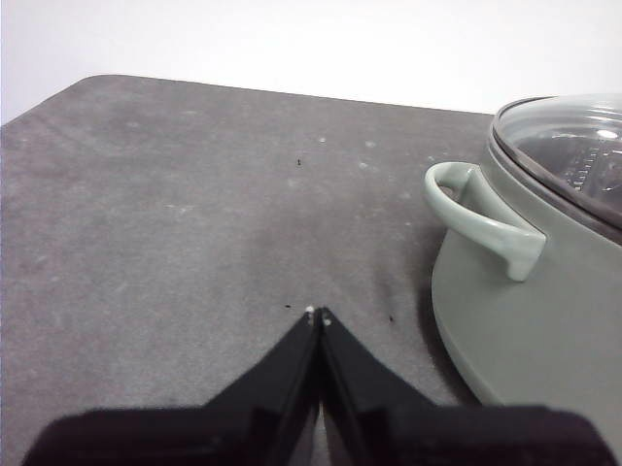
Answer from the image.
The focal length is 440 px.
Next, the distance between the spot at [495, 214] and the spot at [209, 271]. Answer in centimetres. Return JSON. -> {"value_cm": 20.6}
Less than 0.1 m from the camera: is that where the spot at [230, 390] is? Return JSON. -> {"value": true}
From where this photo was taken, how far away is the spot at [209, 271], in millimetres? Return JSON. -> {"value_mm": 327}
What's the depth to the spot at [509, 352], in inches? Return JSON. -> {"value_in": 8.1}
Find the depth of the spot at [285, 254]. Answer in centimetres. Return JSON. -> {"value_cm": 35.5}
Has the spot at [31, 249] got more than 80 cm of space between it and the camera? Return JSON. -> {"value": false}
